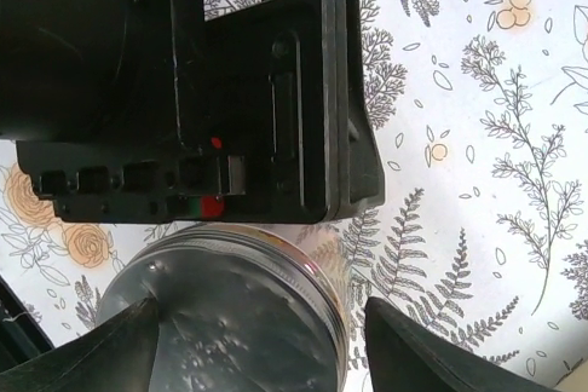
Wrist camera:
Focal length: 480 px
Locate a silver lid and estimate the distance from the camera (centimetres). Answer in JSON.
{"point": [230, 358], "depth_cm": 14.7}
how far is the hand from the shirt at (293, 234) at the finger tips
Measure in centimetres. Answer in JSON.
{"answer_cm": null}
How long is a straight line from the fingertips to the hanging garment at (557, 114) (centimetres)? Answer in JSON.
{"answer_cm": null}
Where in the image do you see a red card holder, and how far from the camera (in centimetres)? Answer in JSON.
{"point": null, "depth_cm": null}
